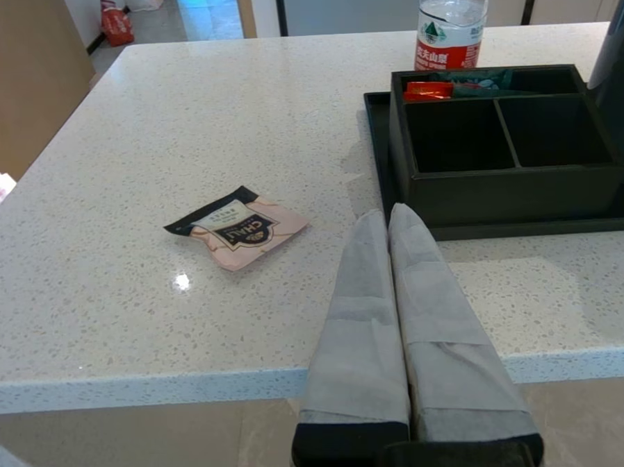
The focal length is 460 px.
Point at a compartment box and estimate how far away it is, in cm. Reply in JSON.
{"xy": [506, 158], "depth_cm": 35.4}
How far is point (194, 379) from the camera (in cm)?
30.2
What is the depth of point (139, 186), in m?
0.445
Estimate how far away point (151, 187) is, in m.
0.443
